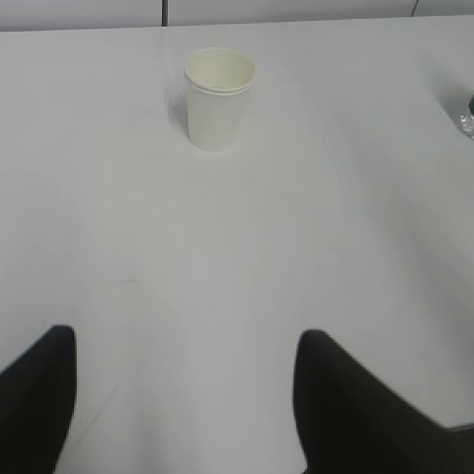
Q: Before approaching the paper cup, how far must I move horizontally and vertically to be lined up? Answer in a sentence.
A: Lining the jaws up with the paper cup requires a translation of 3.4 cm right and 3.5 cm up.
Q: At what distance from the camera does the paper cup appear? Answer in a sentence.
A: The paper cup has a depth from the camera of 49.7 cm.
